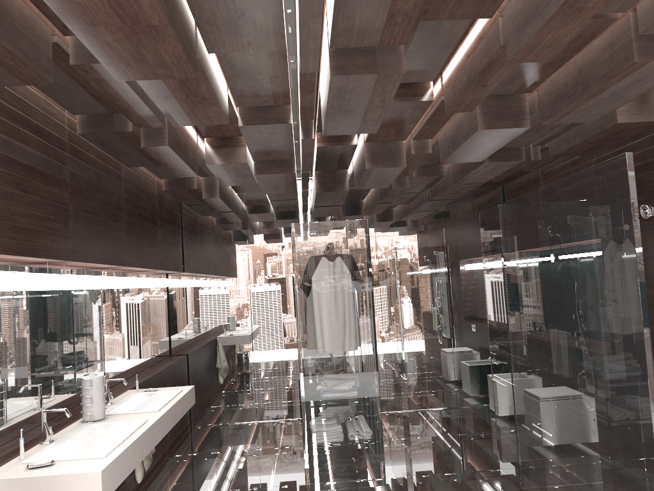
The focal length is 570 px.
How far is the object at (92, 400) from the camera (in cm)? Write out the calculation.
Opposite edges: (92, 374), (93, 421)
Actual size ≈ 27.3 cm
Size in pixels = √((93 - 92)² + (421 - 374)²) = 47 px
Distance = focal length · actual size / size in pixels = 570 · 27.3 / 47 = 331.1 cm
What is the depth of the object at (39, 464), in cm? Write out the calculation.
Opposite edges: (26, 466), (54, 462)
Actual size ≈ 12.0 cm
Size in pixels = √((54 - 26)² + (466 - 462)²) = 28 px
Distance = focal length · actual size / size in pixels = 570 · 12.0 / 28 = 244.3 cm
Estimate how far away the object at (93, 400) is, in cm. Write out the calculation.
Opposite edges: (92, 374), (93, 421)
Actual size ≈ 27.3 cm
Size in pixels = √((93 - 92)² + (421 - 374)²) = 47 px
Distance = focal length · actual size / size in pixels = 570 · 27.3 / 47 = 331.1 cm
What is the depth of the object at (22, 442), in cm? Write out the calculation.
Opposite edges: (21, 428), (22, 459)
Actual size ≈ 14.1 cm
Size in pixels = √((22 - 21)² + (459 - 428)²) = 31 px
Distance = focal length · actual size / size in pixels = 570 · 14.1 / 31 = 259.3 cm
